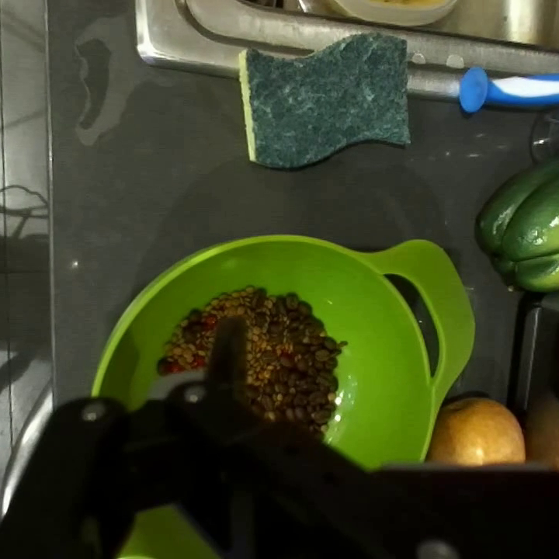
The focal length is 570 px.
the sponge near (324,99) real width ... 6 centimetres
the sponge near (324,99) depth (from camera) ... 35 centimetres
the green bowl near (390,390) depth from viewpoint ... 35 centimetres
